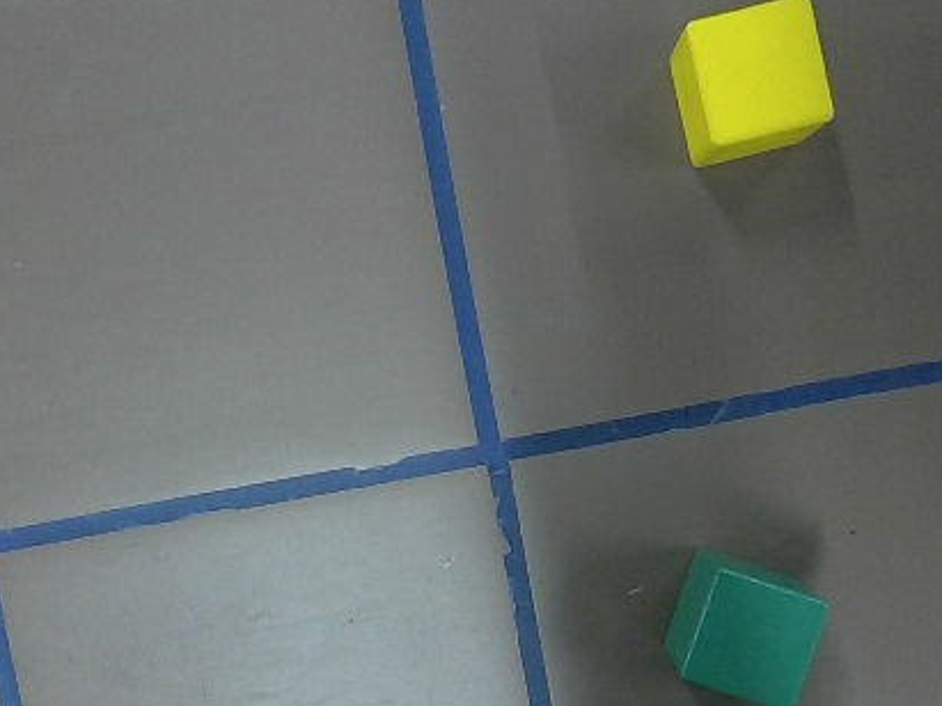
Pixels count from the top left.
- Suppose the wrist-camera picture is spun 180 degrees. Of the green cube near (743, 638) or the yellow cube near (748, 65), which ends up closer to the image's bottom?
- the yellow cube
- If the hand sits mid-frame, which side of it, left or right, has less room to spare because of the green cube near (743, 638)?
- right
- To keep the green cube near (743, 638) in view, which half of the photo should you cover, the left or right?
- left
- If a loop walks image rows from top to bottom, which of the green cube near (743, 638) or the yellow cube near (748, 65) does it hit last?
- the green cube
